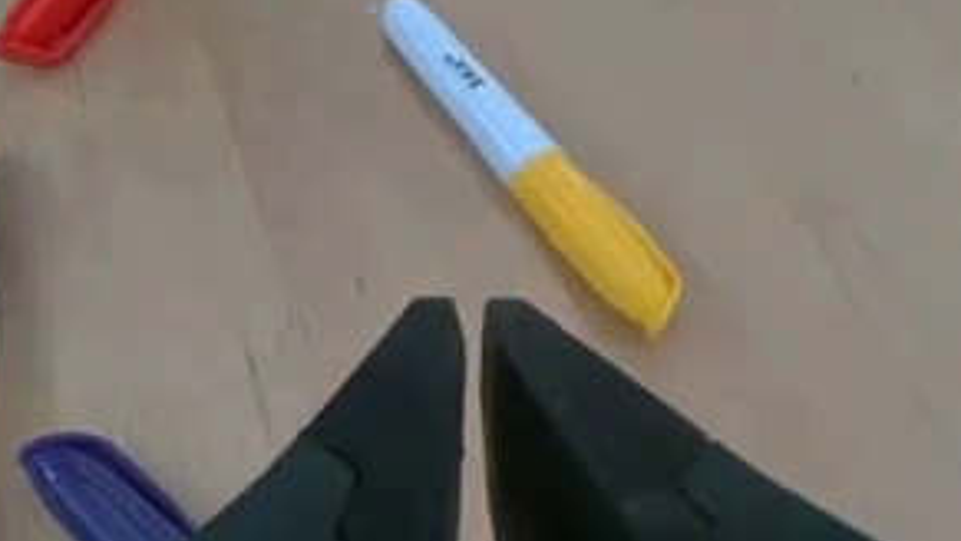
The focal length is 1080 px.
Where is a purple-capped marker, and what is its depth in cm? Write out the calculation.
Location: (100, 496)
Endpoints: (67, 530), (137, 465)
Span in pixels = sqrt((137 - 67)^2 + (530 - 465)^2) = 96 px
Physical span ≈ 1.5 cm
Distance from the camera = focal length * physical span / span in pixels = 1080 * 1.5 / 96 = 16.9 cm
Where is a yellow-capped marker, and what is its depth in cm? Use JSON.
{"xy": [592, 232], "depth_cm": 19.1}
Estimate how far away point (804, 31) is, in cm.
22.1
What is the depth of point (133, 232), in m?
0.21
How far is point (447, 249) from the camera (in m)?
0.20
